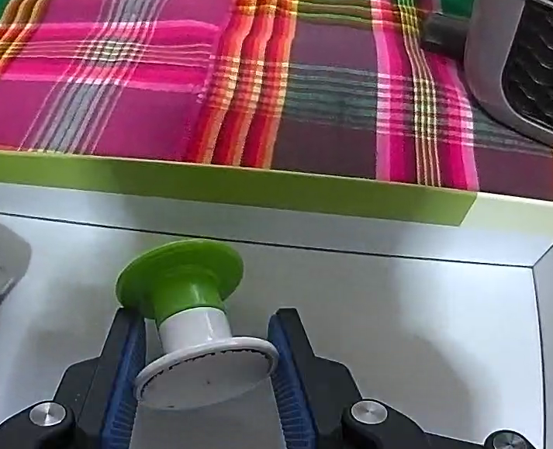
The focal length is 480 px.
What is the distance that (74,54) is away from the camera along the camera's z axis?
7.61 inches

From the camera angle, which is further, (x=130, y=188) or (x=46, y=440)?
(x=130, y=188)

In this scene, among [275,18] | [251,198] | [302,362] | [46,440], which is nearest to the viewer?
[46,440]

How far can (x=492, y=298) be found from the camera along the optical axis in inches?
5.42

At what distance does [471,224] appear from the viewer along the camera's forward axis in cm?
12.4

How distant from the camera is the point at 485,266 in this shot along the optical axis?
142mm

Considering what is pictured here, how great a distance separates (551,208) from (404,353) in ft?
0.19

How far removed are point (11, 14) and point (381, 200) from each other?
22.2 centimetres

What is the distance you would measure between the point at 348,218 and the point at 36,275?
0.316 feet

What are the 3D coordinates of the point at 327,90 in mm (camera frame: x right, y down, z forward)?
(21, -52, 183)

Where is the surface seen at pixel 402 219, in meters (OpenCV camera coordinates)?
(0.034, -0.001, 0.126)

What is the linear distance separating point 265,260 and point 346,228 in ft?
0.09

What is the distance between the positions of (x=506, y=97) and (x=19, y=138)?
0.608 ft

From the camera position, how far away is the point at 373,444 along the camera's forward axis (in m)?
0.07

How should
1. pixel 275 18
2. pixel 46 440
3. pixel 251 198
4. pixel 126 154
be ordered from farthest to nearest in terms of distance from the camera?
pixel 275 18 → pixel 126 154 → pixel 251 198 → pixel 46 440

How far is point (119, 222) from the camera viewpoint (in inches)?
5.61

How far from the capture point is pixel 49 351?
12.4cm

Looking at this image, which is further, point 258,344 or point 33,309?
point 33,309

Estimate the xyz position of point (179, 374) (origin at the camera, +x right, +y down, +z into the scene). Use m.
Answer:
(-0.020, 0.033, 0.099)

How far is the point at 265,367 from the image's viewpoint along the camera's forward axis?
110 mm

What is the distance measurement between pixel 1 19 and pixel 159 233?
173 mm

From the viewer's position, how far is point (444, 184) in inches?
6.37

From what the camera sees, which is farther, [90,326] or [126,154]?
[126,154]
